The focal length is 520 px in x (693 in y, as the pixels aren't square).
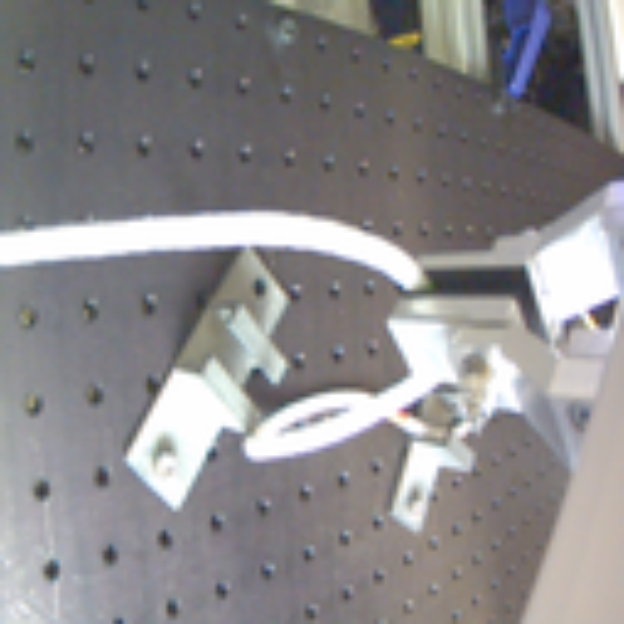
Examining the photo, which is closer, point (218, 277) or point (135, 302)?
point (135, 302)

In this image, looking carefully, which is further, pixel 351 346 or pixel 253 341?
pixel 351 346

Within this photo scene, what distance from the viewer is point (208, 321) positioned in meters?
0.211

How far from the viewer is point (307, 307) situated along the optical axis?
24.8cm

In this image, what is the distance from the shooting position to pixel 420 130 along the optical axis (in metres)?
0.307

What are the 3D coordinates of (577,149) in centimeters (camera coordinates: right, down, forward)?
(26.7, -12.2, 46.7)

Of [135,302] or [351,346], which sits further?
[351,346]

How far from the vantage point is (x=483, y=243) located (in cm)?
34.7

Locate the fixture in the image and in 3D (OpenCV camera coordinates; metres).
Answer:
(213, 375), at (-0.036, 0.018, 0.185)

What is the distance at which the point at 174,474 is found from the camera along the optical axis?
0.199 m

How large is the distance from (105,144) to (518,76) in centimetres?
29.9

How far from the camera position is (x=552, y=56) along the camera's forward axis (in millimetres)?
1422

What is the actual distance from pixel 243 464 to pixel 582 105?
1.420m

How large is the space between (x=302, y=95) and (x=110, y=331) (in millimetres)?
128

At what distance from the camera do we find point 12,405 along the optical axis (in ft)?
0.539

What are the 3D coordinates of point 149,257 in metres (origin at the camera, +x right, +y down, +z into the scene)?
(-0.065, -0.016, 0.200)

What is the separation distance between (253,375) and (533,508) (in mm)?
282

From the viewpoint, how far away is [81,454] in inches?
7.08
